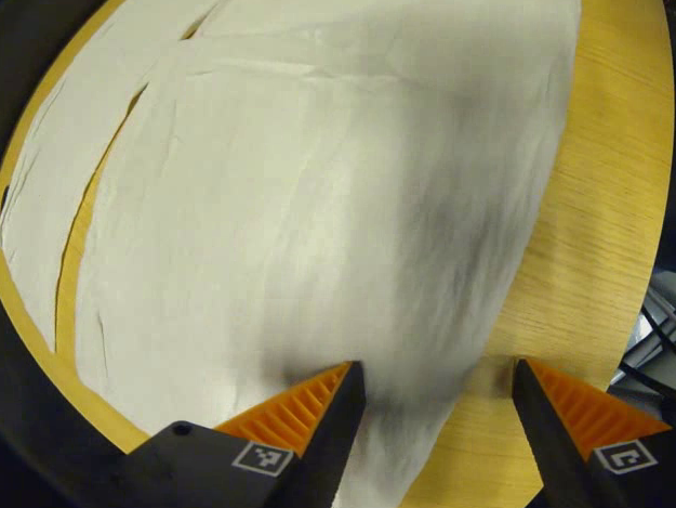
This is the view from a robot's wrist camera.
**Question:** Checking: how far is the spot at (342, 359) from my camera right now? [centimeters]
**Answer:** Roughly 14.6 cm from the viewpoint.

**Question:** Would you say the spot at (522, 140) sits under 20 cm away from the camera?
**Answer:** yes

**Question:** Estimate the real-world distance between the wooden table seen at (610, 156) and the spot at (522, 140). [centimeters]
**Answer:** I get 4.4 cm.

**Question:** What's the straight distance from the spot at (445, 109) over to the spot at (467, 247)? [centimeters]
**Answer:** approx 7.0 cm

